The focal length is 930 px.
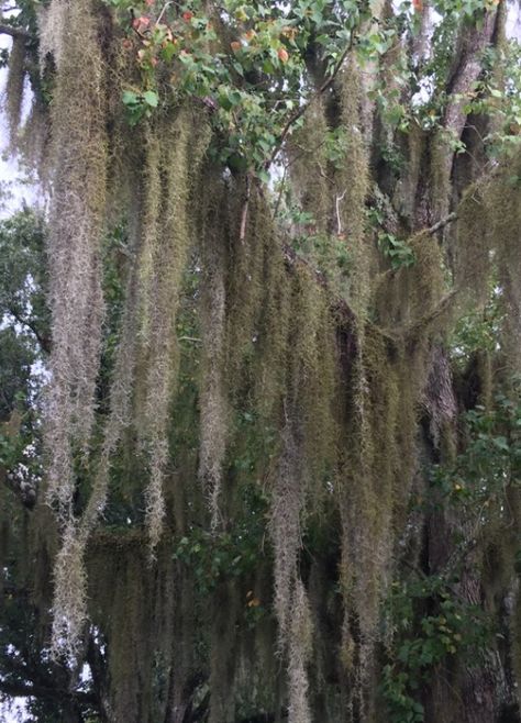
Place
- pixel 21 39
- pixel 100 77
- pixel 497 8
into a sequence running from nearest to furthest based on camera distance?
pixel 100 77
pixel 21 39
pixel 497 8

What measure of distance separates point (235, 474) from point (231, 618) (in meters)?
0.92

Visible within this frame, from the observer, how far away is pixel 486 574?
524 centimetres

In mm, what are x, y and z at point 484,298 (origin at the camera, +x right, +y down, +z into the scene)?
(1105, -312, 4582)

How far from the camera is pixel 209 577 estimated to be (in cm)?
581

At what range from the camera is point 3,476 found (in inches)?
257

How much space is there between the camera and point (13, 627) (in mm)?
9789

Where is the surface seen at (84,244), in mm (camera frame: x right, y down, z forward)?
(-592, -393, 3111)

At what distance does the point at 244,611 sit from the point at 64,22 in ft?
12.9

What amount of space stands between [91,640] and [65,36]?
6.92 meters

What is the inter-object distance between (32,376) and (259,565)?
16.0 ft

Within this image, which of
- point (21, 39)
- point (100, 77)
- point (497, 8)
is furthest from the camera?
point (497, 8)

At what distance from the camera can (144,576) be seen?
20.4ft

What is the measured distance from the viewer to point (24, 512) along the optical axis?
6633mm

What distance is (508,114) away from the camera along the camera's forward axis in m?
4.69

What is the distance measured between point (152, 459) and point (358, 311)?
135 cm

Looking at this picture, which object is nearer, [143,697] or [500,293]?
[500,293]

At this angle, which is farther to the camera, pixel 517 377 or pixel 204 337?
pixel 517 377

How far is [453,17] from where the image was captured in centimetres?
563

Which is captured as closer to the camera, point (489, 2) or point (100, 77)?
point (100, 77)

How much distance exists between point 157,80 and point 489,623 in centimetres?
335

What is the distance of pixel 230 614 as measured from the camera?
600cm

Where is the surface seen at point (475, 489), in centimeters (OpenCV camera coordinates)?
(121, 72, 524)
